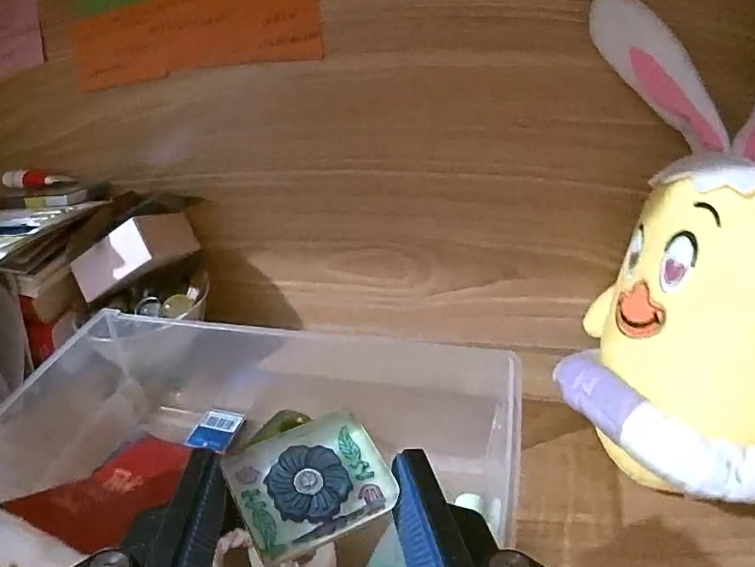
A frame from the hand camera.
Question: Supposing the image were spun a quarter turn twice, would the dark flower at (310, 483) lie to the left or right of the yellow chick plush?
Answer: right

Question: Rotate this picture by 180°. Which side is the yellow chick plush on relative to the dark flower at (310, 483), left or right?
Answer: left

Question: Counting pixel rows from the top of the image, which of the dark flower at (310, 483) or the yellow chick plush has the lower row index?
Answer: the yellow chick plush

Question: Does the yellow chick plush fail to be nearer the lens than the dark flower at (310, 483)?
Answer: yes

